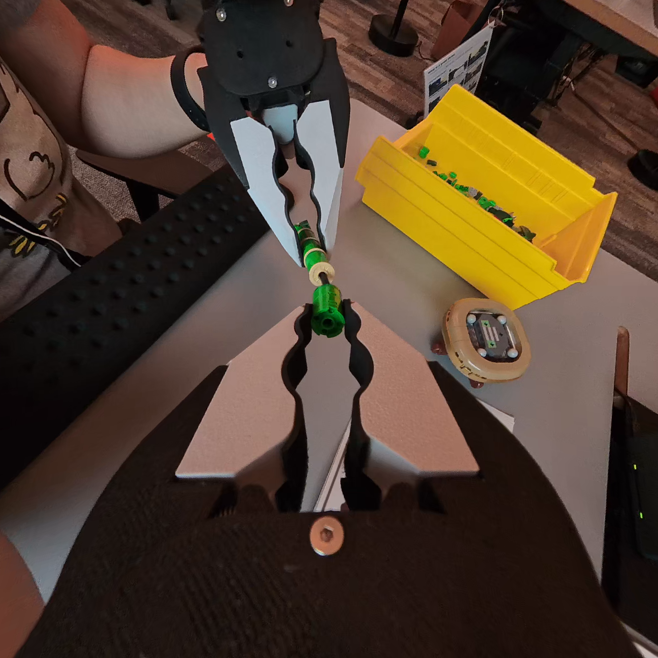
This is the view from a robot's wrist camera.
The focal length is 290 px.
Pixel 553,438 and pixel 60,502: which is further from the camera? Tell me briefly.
Pixel 553,438 is the farther one.
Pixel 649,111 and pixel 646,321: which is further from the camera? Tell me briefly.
Pixel 649,111 is the farther one.
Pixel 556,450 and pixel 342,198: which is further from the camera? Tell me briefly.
Pixel 342,198 is the farther one.
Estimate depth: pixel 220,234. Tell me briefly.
The depth is 334 millimetres.
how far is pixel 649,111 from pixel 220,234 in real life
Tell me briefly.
It comes to 4576 millimetres.
